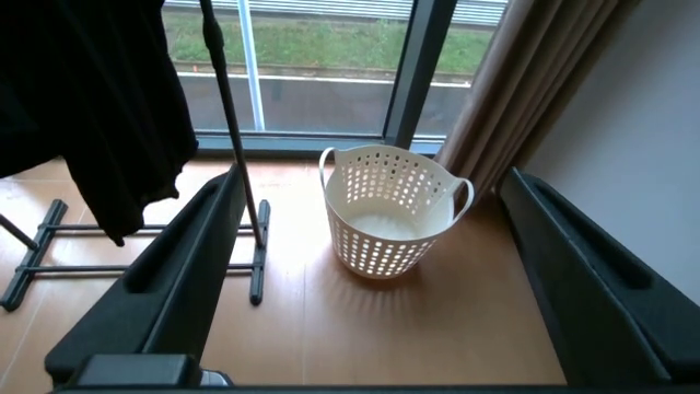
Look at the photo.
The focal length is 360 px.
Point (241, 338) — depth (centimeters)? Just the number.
107.8
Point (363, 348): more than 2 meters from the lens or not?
no
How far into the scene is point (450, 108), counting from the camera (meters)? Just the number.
1.592
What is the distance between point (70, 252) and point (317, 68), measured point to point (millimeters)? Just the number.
1090
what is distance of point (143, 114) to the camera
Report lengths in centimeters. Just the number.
72.0
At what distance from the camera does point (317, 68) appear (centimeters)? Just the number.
136.3
